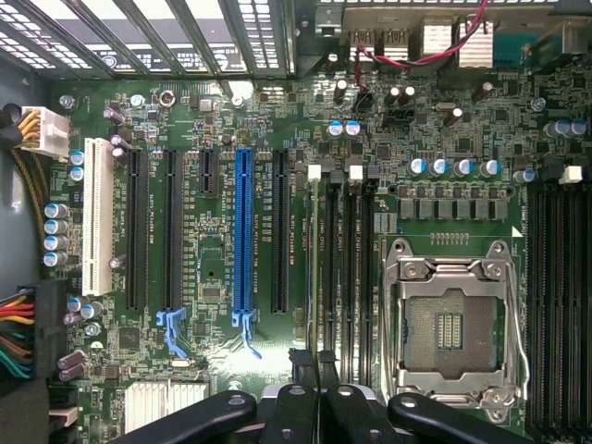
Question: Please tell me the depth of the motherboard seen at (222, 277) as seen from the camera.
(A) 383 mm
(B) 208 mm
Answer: B

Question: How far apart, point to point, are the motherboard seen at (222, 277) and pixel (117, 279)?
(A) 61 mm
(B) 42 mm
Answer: A

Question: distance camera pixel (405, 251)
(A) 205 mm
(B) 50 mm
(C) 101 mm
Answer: A

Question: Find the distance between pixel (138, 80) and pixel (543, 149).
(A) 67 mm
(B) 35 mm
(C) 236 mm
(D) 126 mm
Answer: C

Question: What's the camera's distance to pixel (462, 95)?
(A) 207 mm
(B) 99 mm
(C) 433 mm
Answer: A

